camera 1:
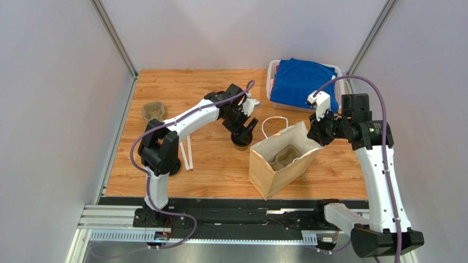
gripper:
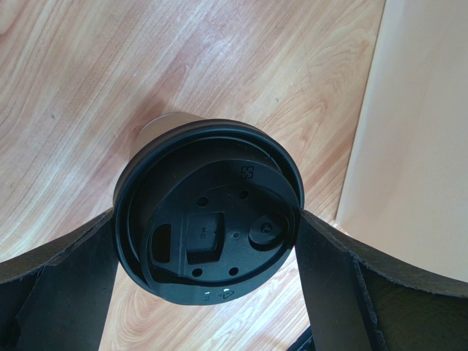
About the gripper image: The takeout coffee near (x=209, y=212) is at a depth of 0.121 m.
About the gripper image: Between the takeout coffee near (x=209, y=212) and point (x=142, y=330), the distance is 0.207 m.
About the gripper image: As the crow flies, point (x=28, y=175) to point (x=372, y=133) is 0.259 m.
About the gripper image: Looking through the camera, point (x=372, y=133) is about 0.268 m away.
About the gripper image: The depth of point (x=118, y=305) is 0.254 m.
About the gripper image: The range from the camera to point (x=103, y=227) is 0.116 m.
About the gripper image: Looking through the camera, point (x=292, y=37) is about 0.216 m away.
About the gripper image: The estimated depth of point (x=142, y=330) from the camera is 0.272 m.
